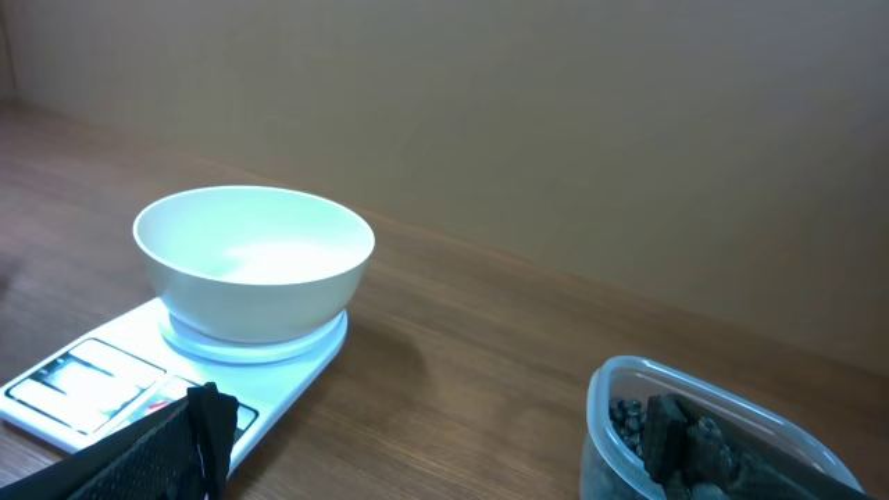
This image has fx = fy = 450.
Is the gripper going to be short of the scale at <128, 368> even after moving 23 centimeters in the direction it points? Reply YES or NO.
NO
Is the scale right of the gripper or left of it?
left
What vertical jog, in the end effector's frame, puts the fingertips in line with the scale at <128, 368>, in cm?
down by 12.3 centimeters
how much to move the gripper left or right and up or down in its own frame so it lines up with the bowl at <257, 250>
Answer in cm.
left by 16.5 centimeters, then down by 9.8 centimeters
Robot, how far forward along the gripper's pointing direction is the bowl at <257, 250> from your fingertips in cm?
around 29.3 centimeters
